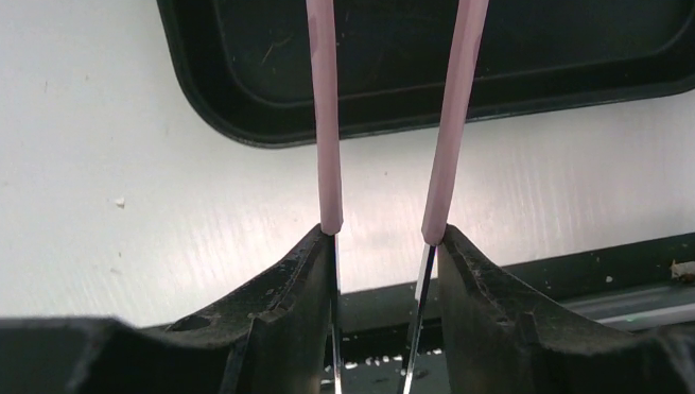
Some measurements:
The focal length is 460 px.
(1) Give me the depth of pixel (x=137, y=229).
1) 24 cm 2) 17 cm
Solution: 1) 24 cm
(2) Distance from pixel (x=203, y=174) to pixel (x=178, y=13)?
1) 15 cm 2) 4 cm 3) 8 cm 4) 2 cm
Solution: 3) 8 cm
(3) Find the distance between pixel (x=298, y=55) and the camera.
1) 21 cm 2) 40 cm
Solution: 1) 21 cm
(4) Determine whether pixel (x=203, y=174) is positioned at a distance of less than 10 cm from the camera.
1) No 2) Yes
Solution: 1) No
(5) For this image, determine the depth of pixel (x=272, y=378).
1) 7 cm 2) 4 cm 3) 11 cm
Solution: 1) 7 cm
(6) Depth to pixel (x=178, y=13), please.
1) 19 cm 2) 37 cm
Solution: 1) 19 cm
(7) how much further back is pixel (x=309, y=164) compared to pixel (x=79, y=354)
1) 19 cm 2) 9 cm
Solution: 1) 19 cm
